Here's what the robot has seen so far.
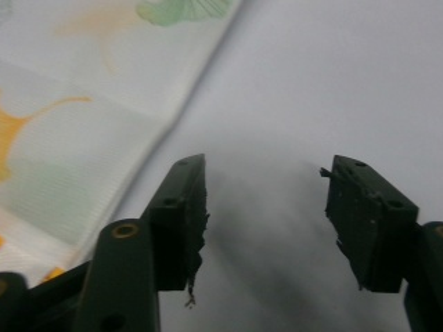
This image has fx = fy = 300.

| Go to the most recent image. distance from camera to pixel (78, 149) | 14.6 cm. |
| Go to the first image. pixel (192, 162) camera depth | 9.7 cm. |
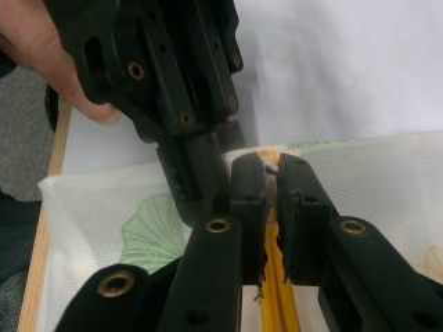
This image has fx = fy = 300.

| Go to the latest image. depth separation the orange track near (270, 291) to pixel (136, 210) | 3.2 cm. |
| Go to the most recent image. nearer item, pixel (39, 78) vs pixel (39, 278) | Pixel (39, 278). |
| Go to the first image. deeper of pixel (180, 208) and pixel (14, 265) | Pixel (14, 265). |
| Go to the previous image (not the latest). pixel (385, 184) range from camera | 8.0 cm. |
